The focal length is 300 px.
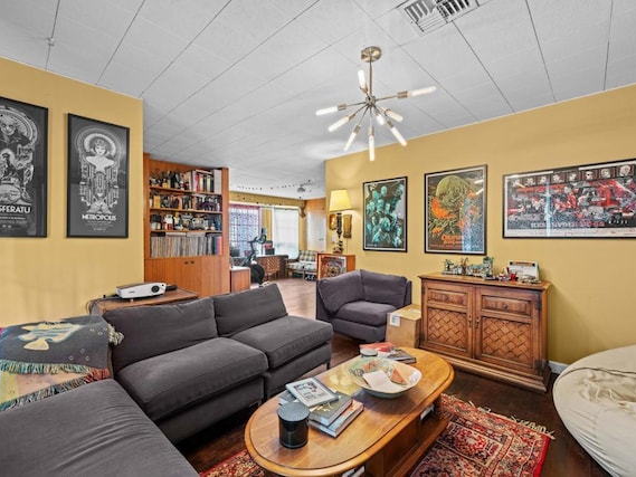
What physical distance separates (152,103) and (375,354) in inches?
118

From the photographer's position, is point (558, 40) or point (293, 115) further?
point (293, 115)

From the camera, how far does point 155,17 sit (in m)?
1.69

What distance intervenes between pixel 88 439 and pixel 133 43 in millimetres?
2269

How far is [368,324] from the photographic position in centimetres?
335

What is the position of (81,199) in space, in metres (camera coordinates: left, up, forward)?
(1.96, 0.32, 2.34)

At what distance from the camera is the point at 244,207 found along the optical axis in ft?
28.4

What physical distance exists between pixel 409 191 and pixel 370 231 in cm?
81

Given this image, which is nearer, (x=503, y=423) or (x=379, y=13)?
(x=379, y=13)

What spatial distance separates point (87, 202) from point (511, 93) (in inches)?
150

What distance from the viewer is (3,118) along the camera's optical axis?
1993 mm

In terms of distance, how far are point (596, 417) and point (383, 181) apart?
316 centimetres

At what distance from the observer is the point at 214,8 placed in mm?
1642

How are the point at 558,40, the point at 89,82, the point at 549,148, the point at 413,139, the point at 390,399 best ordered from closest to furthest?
the point at 390,399
the point at 558,40
the point at 89,82
the point at 549,148
the point at 413,139

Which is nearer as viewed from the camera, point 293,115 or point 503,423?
point 503,423

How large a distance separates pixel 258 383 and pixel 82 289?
5.55 feet

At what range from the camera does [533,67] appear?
2324 mm

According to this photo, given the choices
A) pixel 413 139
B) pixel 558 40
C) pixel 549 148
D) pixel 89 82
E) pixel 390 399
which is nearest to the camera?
pixel 390 399

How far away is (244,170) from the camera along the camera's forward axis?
5.63 m

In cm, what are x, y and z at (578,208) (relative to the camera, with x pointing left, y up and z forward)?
(-239, 28, 286)

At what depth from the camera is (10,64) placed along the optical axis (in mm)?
2035

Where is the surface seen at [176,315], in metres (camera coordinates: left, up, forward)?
(1.09, -0.59, 2.21)

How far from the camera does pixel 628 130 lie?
105 inches
